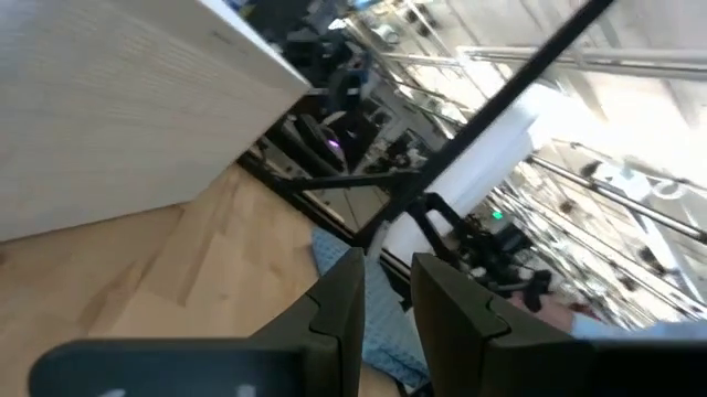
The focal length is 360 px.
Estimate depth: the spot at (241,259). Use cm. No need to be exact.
37
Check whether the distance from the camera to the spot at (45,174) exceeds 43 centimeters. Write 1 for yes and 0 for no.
0
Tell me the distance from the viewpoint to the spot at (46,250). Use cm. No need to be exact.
23
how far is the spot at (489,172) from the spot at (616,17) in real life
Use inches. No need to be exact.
66
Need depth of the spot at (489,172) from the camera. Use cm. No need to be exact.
379
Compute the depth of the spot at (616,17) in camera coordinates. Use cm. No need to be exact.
293
